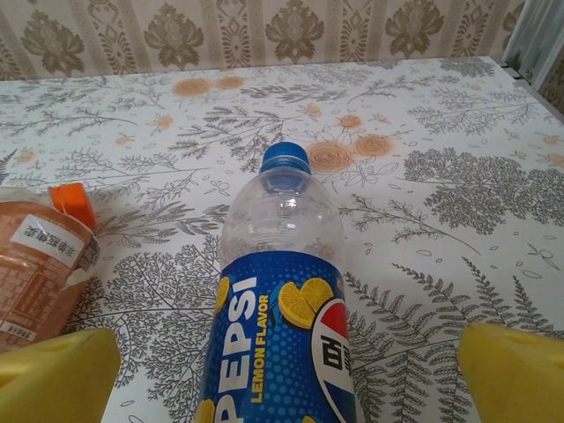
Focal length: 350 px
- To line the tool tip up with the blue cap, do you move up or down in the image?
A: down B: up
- B
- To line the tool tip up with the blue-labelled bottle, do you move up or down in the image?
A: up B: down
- B
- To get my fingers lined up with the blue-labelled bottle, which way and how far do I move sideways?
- left by 3 mm
